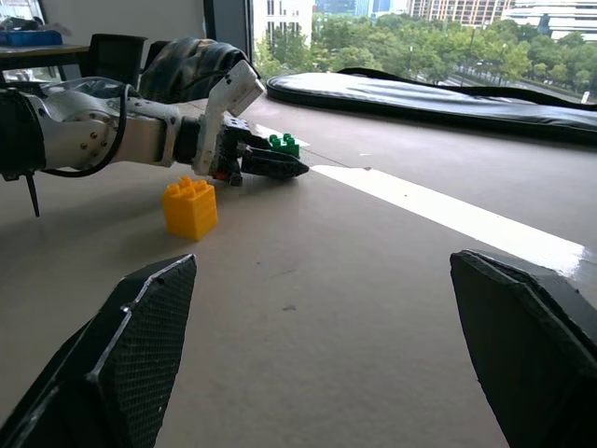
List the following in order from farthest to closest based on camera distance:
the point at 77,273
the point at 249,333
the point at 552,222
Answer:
the point at 552,222 > the point at 77,273 > the point at 249,333

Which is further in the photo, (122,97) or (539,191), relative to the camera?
(539,191)

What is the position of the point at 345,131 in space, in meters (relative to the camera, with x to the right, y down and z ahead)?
(0.086, -0.148, 0.593)

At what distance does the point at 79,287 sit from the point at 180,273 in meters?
0.213

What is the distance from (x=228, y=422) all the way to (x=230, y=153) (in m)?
0.264

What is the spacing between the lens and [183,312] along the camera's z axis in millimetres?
91

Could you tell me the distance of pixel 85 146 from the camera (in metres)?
0.315

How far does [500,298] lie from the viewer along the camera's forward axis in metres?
0.075

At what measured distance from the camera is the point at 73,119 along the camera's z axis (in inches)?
11.76

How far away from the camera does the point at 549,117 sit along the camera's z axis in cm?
58.7

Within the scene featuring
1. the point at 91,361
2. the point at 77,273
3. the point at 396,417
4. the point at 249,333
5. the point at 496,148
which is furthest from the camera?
the point at 496,148

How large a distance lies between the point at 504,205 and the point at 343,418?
294mm

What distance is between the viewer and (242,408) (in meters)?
0.183

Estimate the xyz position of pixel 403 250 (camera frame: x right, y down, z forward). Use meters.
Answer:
(0.091, 0.022, 0.302)

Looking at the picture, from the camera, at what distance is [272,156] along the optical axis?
0.398 meters

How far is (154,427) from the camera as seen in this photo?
0.240 feet

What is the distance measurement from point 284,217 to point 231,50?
725 millimetres

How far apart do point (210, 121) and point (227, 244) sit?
4.86 inches

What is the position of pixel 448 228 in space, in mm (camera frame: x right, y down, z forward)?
(141, 4, 333)

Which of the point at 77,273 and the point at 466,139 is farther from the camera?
the point at 466,139

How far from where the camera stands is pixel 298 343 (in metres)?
0.219

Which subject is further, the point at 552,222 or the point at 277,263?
the point at 552,222
